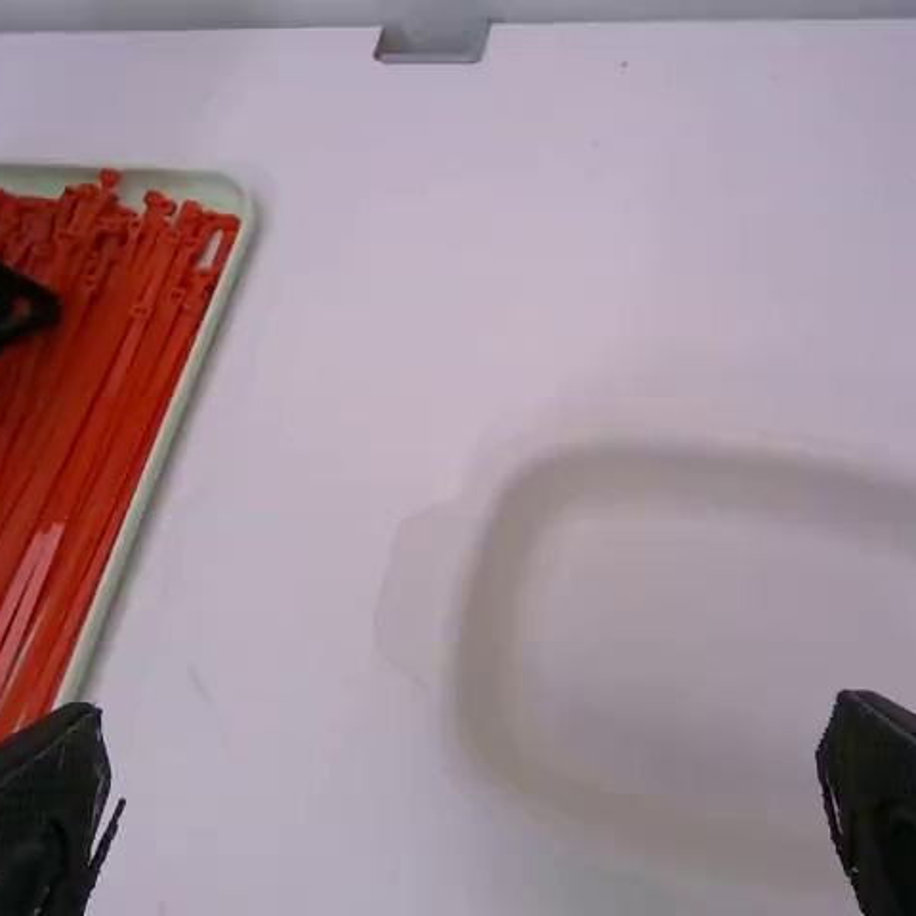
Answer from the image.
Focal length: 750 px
1. From the tips of the fingers, how far is it to the small grey bracket at (x=432, y=41)? Tell me briefly.
43.8cm in a straight line.
2. If you want to line up with the pale green tray at (x=220, y=287), is it a left or a right move? Answer in a sentence.
That's left.
3. How far ahead of the fingertips is the shallow white dish at (x=749, y=632), measured along the gripper's pointing direction? Tell me briefly.
14.9cm or so.
4. 60cm forward along the gripper axis — would that still leave it short of the pale green tray at (x=220, y=287)? True or false?
false
5. State whether the shallow white dish at (x=749, y=632) appears left or right of the gripper. Answer in a sentence.
Pretty sure it's right.
